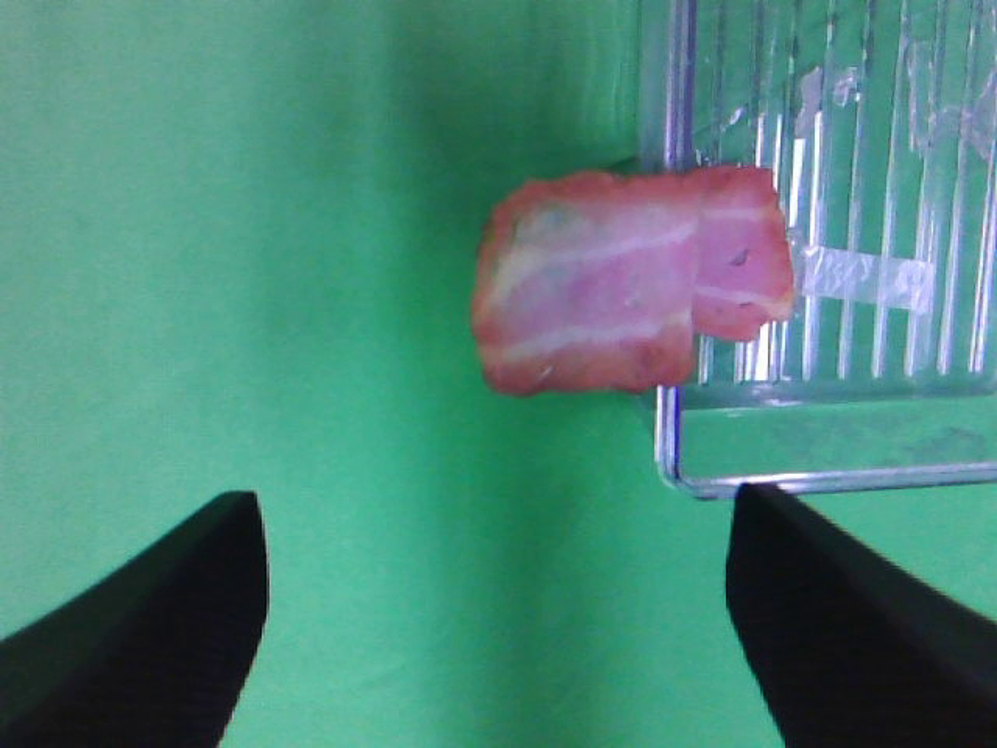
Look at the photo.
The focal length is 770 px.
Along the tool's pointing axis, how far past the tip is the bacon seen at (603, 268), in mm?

46

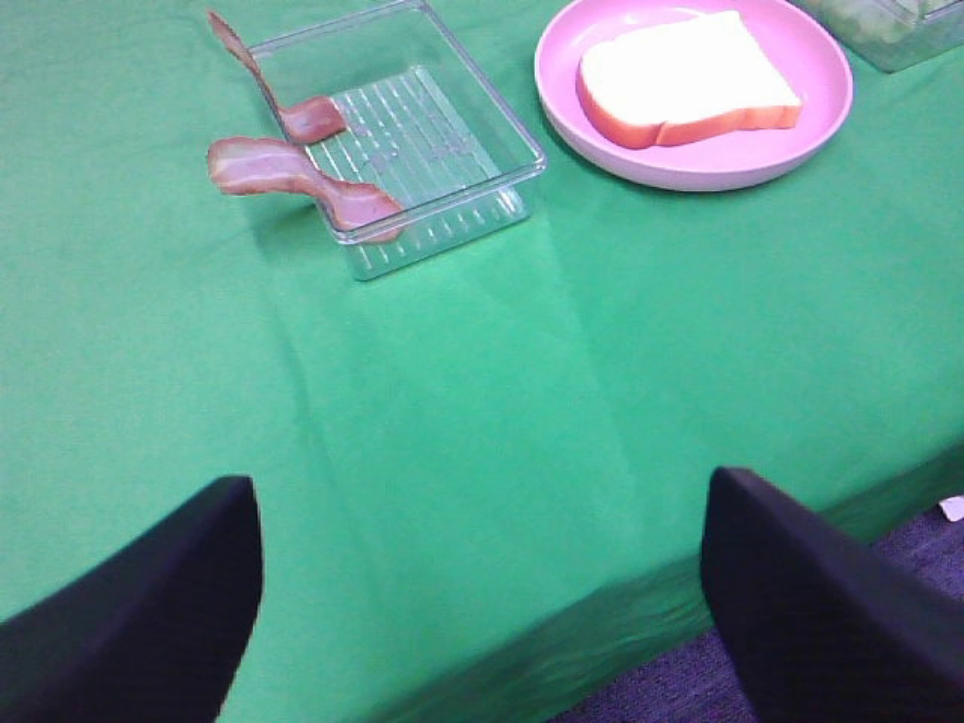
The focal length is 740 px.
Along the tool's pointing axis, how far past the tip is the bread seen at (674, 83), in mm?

423

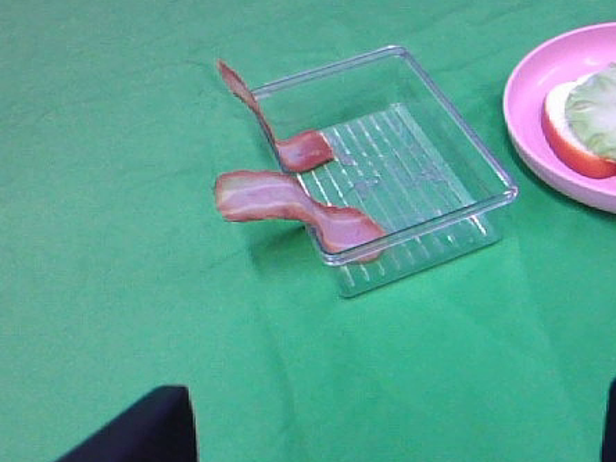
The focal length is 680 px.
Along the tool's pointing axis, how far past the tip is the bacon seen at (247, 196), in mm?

299

